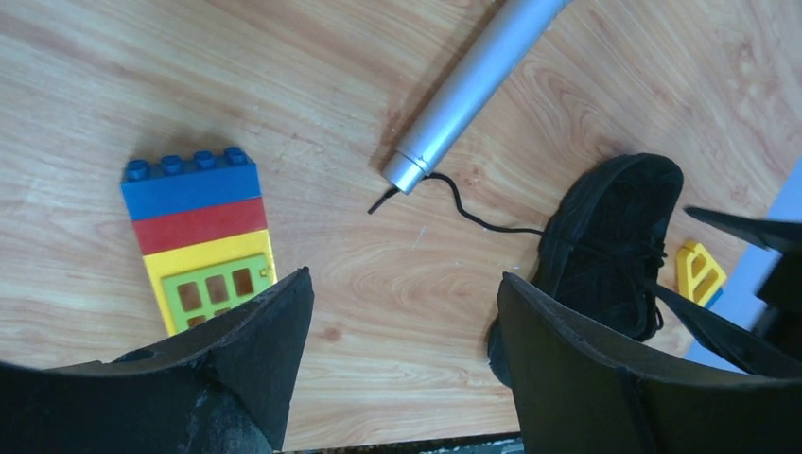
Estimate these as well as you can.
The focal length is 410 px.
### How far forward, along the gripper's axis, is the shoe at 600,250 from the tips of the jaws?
14.8 centimeters

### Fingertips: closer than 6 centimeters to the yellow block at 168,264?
no

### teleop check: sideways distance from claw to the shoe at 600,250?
right 18.2 centimeters

